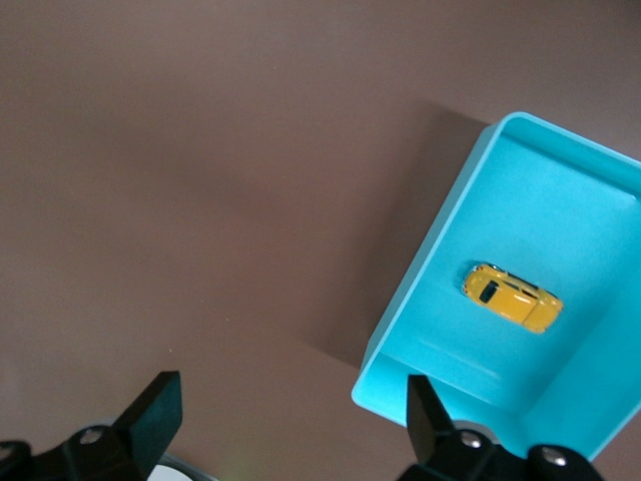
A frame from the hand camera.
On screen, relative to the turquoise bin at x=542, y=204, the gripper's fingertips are lower.
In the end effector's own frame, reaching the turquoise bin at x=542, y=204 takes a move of 25cm right, 7cm up and 26cm forward.
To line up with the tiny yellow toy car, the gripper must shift right.
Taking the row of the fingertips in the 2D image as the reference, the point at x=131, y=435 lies below it.
